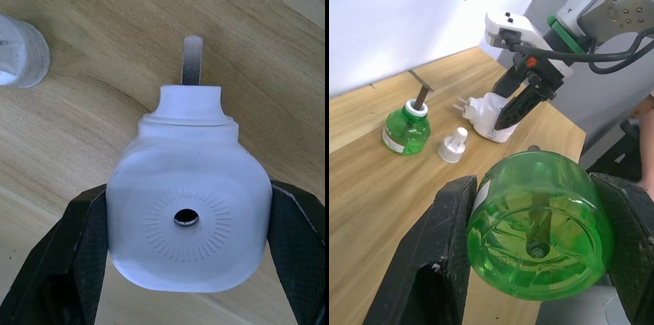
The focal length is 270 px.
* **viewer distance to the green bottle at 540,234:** 7.7 cm
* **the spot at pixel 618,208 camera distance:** 7.3 cm
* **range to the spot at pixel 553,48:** 28.2 cm
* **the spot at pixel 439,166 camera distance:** 29.9 cm
